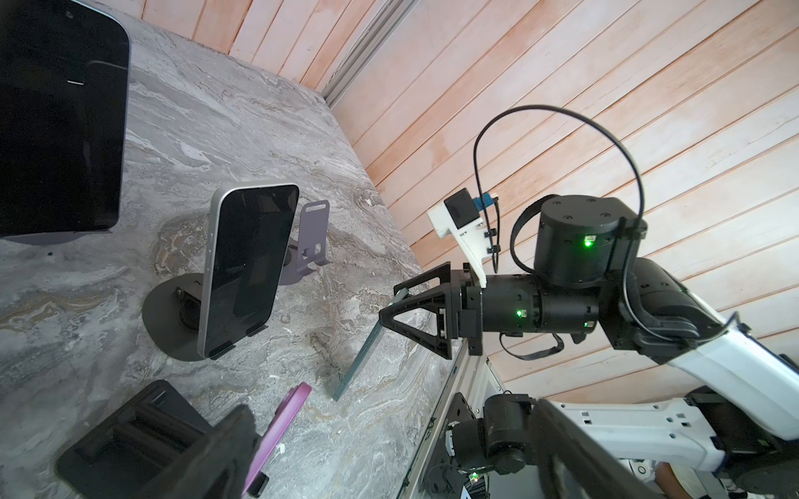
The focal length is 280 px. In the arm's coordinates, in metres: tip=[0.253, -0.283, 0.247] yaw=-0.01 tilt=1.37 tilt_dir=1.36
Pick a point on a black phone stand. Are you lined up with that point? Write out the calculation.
Black phone stand: at (148, 433)
Spot straight below the gripper: (172, 498)
Gap right in the picture ≈ -0.039 m
Gap up in the picture ≈ 0.024 m
Picture right, in the arm's axes = (cos(yaw), sin(yaw)) = (cos(-0.01), sin(-0.01)) = (1.000, -0.010)
Picture up, in the arm's axes = (-sin(yaw), cos(yaw)) = (0.010, 1.000)
Move = gap right · picture right + gap up · picture up = -0.039 · (1.000, -0.010) + 0.024 · (0.010, 1.000) = (-0.039, 0.024) m
Target = tip + move = (0.253, -0.283) + (-0.039, 0.024) = (0.214, -0.259) m
Length of the move = √((-0.039)² + 0.024²) = 0.046 m
Lined up (within 0.02 m)? 0.046 ≥ 0.02, so no
